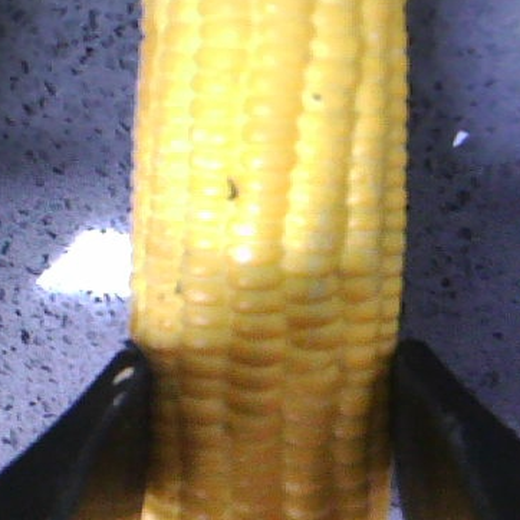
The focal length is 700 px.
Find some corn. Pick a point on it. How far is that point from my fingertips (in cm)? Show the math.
Where the fingertips would meet: at (272, 397), depth ≈ 11.7 cm
Corn: at (267, 214), depth ≈ 10.0 cm
Forward = object depth − fingertip depth = 10.0 − 11.7 = -1.7 cm
Right of the fingertips ≈ -0.1 cm
Down from the fingertips ≈ -3.1 cm
Straight-line distance = √(forward² + right² + down²) = √((-1.7)² + (-0.1)² + (-3.1)²) = 3.5 cm
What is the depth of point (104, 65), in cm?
15.4
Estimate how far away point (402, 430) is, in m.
0.104
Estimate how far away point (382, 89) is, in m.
0.104
